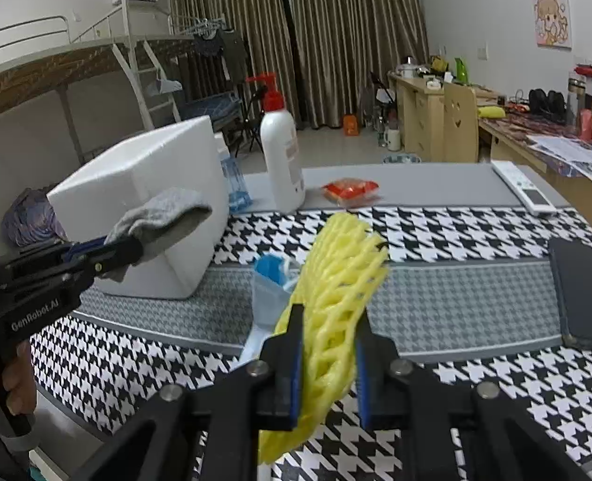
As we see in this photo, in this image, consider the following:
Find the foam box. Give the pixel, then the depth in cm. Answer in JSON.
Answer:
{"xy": [179, 161], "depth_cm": 28.2}

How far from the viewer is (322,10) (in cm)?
268.3

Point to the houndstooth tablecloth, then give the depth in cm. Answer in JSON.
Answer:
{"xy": [492, 285], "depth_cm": 23.4}

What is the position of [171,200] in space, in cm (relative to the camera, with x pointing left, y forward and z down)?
(9.1, 19.3, -2.8)

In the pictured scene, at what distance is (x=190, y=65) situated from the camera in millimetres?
3308

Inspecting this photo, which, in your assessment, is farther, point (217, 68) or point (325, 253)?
point (217, 68)

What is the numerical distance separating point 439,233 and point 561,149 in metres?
0.596

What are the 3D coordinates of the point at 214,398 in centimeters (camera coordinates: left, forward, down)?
(2.2, 6.6, 4.1)

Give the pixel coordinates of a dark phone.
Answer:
[584, 299]

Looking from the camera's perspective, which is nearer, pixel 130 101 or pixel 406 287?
pixel 406 287

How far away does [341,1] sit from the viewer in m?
2.575

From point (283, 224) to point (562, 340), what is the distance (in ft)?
1.175

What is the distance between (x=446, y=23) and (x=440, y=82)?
137.0cm

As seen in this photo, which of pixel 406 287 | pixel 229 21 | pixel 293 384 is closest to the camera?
pixel 293 384

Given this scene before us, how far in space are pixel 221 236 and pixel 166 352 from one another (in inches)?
7.20

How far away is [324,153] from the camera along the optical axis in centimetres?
277.9

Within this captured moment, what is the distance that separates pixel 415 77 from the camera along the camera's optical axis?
2122 millimetres

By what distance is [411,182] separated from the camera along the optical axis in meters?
0.435

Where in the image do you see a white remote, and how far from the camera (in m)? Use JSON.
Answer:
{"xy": [523, 189], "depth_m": 0.331}

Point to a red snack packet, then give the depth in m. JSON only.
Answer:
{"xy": [351, 189], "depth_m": 0.391}

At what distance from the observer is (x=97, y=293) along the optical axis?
1.107ft

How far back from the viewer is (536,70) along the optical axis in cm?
88.1

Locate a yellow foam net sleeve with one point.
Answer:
(337, 276)
